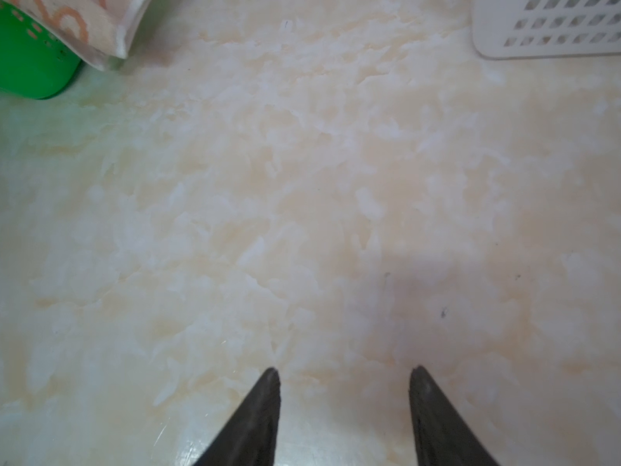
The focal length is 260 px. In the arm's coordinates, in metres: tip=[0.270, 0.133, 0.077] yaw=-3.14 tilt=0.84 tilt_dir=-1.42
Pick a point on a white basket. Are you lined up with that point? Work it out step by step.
White basket: pixel (519, 28)
Spot straight below the gripper: (356, 366)
Offset right in the picture ≈ 0.113 m
Offset up in the picture ≈ 0.188 m
Picture right, in the arm's axes = (cos(yaw), sin(yaw)) = (cos(-3.14), sin(-3.14)) = (-1.000, -0.002)
Picture up, in the arm's axes = (-sin(yaw), cos(yaw)) = (0.002, -1.000)
Move = offset right × picture right + offset up × picture up = 0.113 × (-1.000, -0.002) + 0.188 × (0.002, -1.000) = (-0.113, -0.188) m
Target = tip + move = (0.270, 0.133) + (-0.113, -0.188) = (0.157, -0.055) m
Length of the move = √((-0.113)² + (-0.188)²) = 0.219 m
Lined up (within 0.02 m)? 0.219 ≥ 0.02, so no
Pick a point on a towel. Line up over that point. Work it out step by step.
Towel: pixel (94, 25)
Spot straight below the gripper: (356, 366)
Offset right in the picture ≈ -0.203 m
Offset up in the picture ≈ 0.238 m
Picture right, in the arm's axes = (cos(yaw), sin(yaw)) = (cos(-3.14), sin(-3.14)) = (-1.000, -0.002)
Picture up, in the arm's axes = (-sin(yaw), cos(yaw)) = (0.002, -1.000)
Move = offset right × picture right + offset up × picture up = -0.203 × (-1.000, -0.002) + 0.238 × (0.002, -1.000) = (0.203, -0.238) m
Target = tip + move = (0.270, 0.133) + (0.203, -0.238) = (0.473, -0.105) m
Length of the move = √(0.203² + (-0.238)²) = 0.313 m
Lined up to begin with (within 0.02 m)? 0.313 ≥ 0.02, so no
